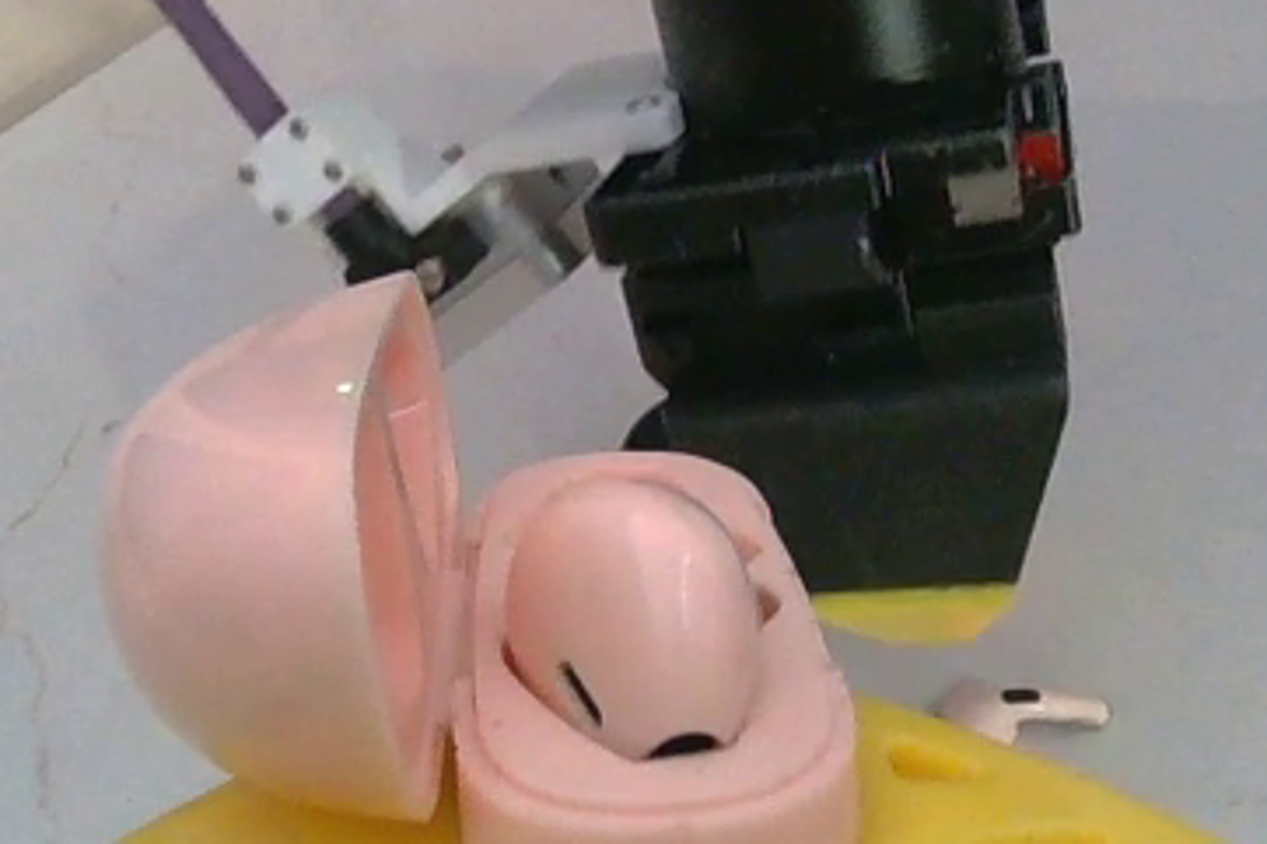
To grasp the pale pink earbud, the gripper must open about 13 mm.
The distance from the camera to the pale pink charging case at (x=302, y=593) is 60 mm.
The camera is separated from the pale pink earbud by 65 mm.
